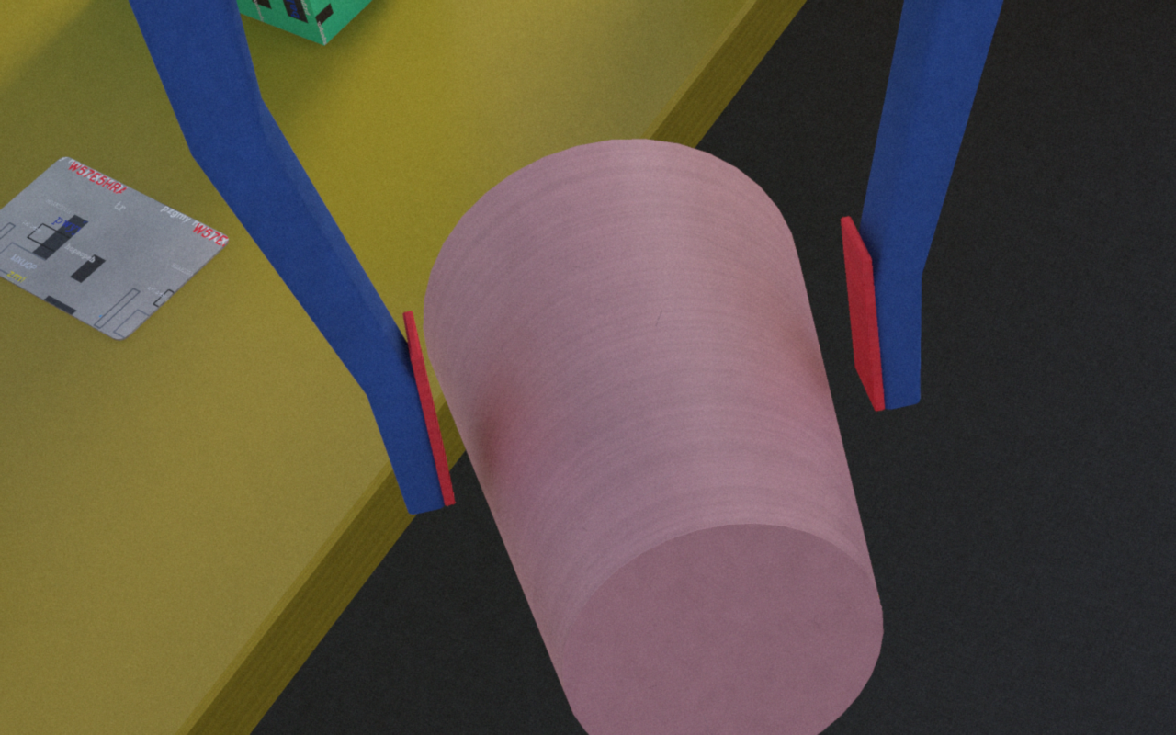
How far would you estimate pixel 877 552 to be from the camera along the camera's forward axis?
1488mm

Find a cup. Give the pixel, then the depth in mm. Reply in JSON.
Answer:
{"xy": [658, 441], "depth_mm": 361}

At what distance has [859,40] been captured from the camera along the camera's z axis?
5.948 ft

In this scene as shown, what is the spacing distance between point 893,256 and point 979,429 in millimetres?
1185

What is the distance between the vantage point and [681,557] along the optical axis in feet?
1.142

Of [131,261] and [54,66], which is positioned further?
[54,66]

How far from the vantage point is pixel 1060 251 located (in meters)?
1.633

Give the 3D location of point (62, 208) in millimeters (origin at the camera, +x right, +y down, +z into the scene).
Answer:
(-184, -56, 816)

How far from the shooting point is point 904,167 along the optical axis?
0.366 meters

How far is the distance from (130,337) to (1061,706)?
787 millimetres

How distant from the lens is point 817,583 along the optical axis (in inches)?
14.00

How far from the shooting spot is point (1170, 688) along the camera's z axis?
1387 mm

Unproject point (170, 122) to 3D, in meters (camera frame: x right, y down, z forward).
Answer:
(-0.150, -0.088, 0.838)

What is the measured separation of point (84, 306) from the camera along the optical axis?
781 millimetres

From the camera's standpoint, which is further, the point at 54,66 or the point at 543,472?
the point at 54,66

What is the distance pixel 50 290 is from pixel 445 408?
154mm

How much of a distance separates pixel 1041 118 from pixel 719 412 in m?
1.407

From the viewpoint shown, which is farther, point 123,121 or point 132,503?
point 123,121
